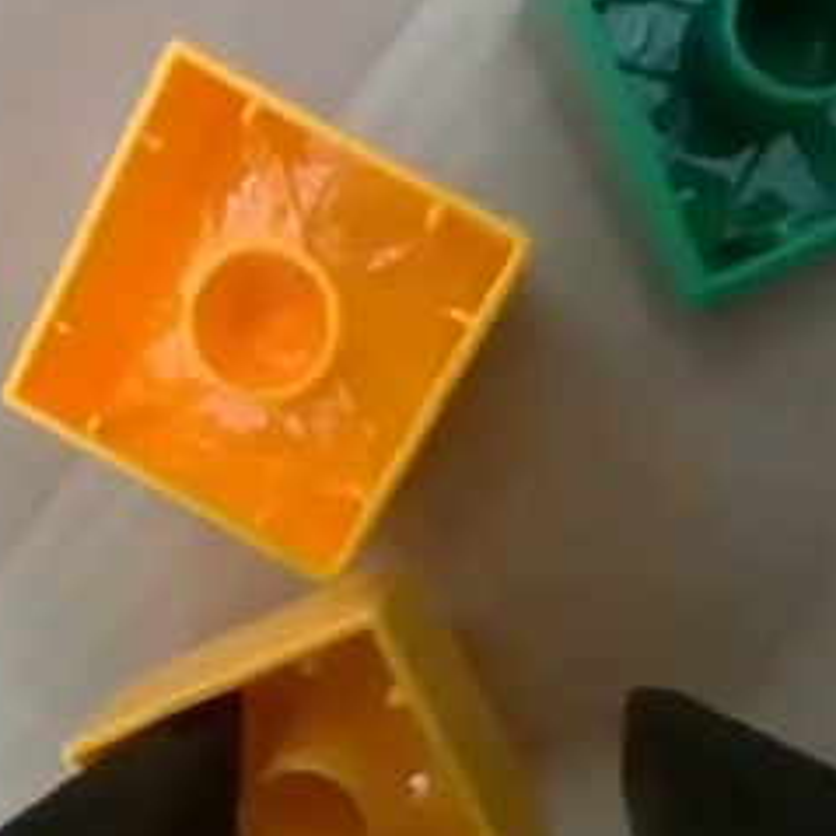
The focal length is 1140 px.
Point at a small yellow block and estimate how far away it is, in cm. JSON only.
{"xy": [288, 281], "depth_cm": 9.1}
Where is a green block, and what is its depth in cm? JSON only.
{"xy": [816, 57], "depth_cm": 9.2}
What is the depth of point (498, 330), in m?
0.108
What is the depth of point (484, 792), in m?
0.094
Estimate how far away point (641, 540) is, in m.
0.110
